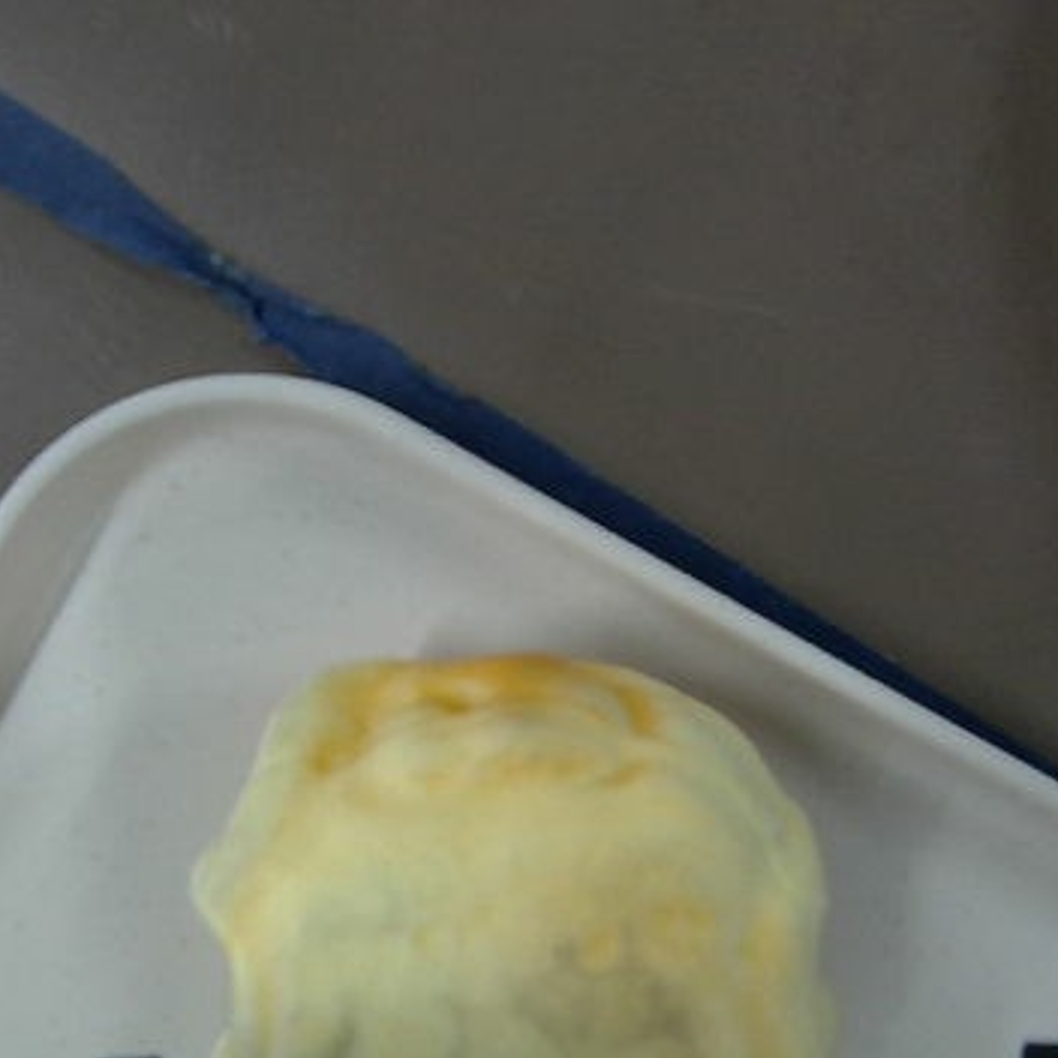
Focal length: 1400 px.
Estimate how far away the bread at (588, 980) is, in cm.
14.6
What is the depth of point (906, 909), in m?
0.18
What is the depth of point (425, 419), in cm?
17.5
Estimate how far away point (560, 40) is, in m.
0.17
